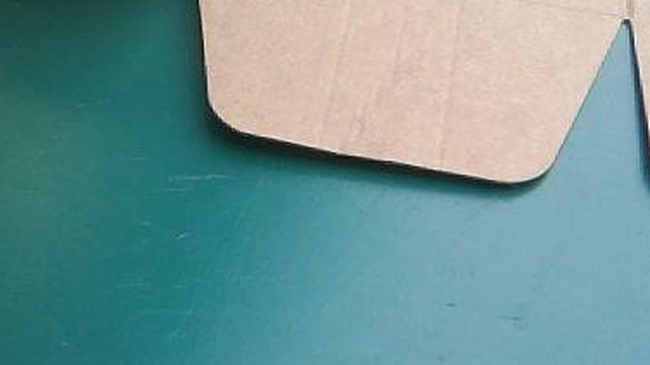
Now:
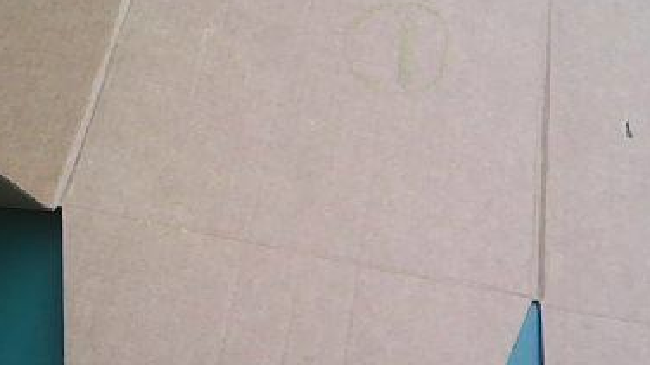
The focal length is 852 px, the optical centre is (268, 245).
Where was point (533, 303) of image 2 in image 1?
[624, 21]
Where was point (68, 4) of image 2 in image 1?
out of view
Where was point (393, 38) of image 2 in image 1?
out of view
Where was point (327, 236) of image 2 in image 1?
out of view
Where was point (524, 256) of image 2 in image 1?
out of view
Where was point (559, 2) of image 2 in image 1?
out of view
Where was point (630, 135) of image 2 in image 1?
out of view
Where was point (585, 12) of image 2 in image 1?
out of view
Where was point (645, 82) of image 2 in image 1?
out of view
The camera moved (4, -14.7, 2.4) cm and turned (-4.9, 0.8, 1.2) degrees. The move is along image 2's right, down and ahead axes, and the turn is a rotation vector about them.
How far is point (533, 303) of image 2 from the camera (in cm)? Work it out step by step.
Same point in image 1: (624, 21)
Lens distortion: small
With the camera's turn undone = (624, 21) rotated by (4.9, -0.8, -1.2) degrees = (614, -65)
Disparity in y = -65 - 303 = -368 px
Pixels from centre = -65 - 245 = -310 px
Depth = (focal length × move down - pixels from centre × move ahead) / disparity = (852 × (-14.7) - (-310) × 2.4) / (-368) = (-12524.4 - (-744)) / (-368) = -11780.4 / (-368) = 32.0 cm
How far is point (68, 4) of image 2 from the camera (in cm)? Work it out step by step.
Same point in image 1: out of view, so can't triangulate
Depth by eye ≈ 39.3 cm
